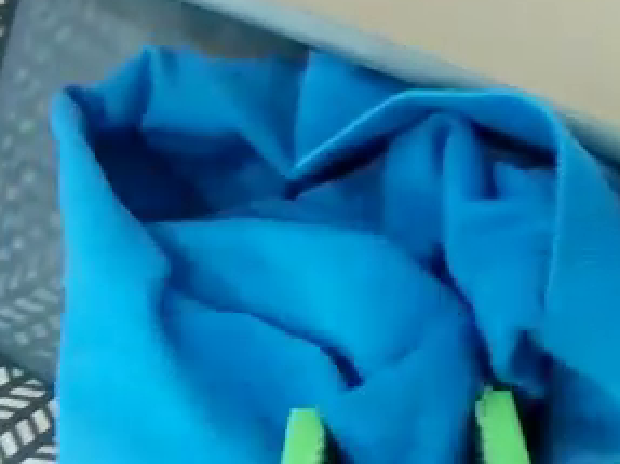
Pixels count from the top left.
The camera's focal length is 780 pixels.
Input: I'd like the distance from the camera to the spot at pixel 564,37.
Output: 0.265 m
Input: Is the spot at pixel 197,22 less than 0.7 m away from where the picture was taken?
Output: yes
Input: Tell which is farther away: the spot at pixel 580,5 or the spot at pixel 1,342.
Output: the spot at pixel 1,342
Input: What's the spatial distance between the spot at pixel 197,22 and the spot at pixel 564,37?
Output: 0.144 m
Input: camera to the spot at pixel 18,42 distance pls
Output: 0.338 m
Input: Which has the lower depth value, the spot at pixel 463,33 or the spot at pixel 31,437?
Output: the spot at pixel 463,33
